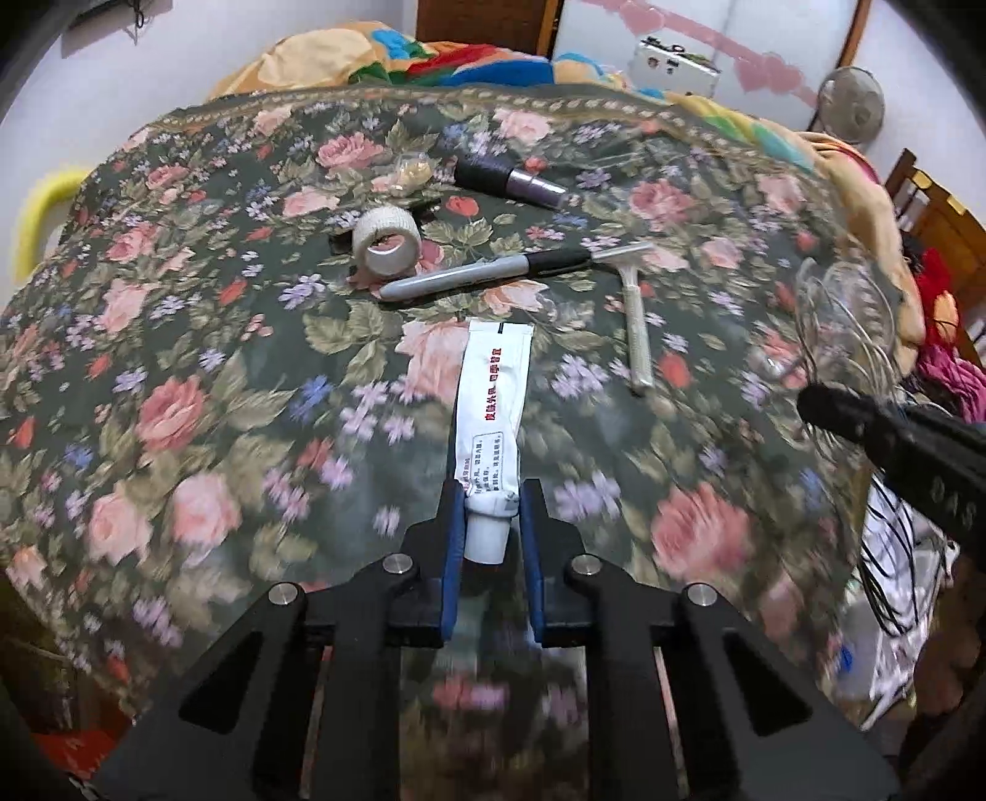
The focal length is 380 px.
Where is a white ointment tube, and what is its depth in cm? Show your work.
Location: (493, 401)
Opposite edges: (454, 440), (517, 445)
Span in the image = sqrt((517 - 454)^2 + (445 - 440)^2) = 63 px
Real span ≈ 2.2 cm
Depth = focal length * real span / span in the image = 380 * 2.2 / 63 = 13.3 cm
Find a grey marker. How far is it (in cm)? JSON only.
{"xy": [481, 275], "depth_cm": 19.5}
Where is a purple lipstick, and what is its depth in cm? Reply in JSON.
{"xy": [512, 179], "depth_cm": 24.4}
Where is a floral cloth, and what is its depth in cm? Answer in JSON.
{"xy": [185, 370], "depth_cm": 15.6}
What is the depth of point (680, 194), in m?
0.256
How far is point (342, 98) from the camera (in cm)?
27.2
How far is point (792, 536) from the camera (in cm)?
14.2
